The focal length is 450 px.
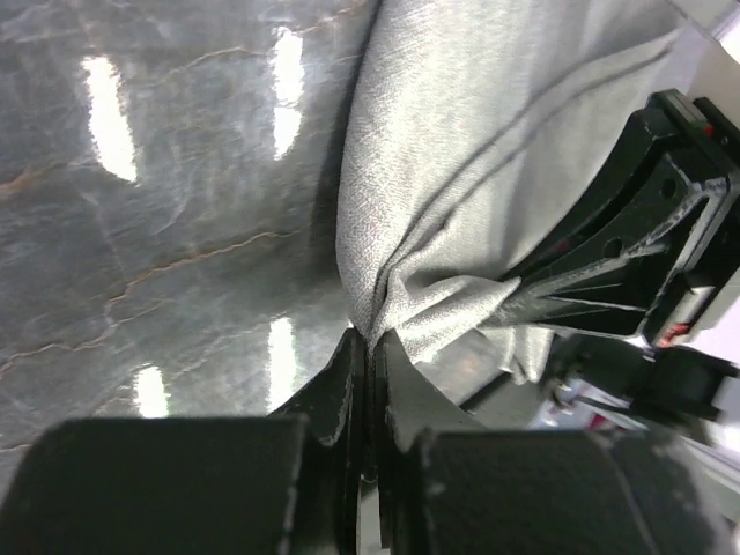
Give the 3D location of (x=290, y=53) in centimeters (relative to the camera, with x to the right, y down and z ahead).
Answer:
(-2.3, -6.1, 12.1)

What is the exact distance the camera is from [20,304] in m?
0.098

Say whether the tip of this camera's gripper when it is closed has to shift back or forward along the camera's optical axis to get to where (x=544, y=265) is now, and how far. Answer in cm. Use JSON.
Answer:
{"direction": "forward", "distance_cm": 6.9}

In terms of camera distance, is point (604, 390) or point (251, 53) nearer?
point (251, 53)

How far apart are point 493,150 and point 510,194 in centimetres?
3.0

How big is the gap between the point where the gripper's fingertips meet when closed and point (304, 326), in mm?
32

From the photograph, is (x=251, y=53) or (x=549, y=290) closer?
(x=251, y=53)

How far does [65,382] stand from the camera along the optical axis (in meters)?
0.112

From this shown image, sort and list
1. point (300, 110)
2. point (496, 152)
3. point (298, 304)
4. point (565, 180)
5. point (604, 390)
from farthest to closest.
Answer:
point (604, 390) → point (565, 180) → point (496, 152) → point (298, 304) → point (300, 110)

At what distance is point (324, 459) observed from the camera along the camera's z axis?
0.142 feet

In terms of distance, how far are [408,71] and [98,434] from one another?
13.8 cm

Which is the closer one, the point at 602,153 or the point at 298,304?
the point at 298,304

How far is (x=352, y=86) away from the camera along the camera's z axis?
140 mm

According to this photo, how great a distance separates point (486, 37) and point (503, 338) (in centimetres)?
16.9

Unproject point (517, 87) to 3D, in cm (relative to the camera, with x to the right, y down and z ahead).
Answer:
(6.4, -8.7, 20.3)

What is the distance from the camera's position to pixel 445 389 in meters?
0.292

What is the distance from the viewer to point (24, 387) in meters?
0.106

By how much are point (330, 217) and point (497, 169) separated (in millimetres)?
99

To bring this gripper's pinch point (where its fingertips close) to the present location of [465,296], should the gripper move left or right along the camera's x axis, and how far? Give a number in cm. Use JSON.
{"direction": "right", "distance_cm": 4.0}

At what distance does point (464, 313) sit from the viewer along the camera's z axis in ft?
0.635

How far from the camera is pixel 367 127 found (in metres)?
0.141

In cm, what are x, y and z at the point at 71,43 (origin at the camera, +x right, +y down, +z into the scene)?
(-5.9, -4.6, 8.7)

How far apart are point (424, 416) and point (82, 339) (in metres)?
0.088

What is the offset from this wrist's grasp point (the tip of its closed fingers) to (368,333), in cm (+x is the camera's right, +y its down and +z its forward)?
(-0.1, -0.2, -0.9)

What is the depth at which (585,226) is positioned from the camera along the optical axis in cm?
20.6

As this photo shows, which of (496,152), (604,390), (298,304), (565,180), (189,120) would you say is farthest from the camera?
(604,390)

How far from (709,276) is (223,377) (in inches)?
7.59
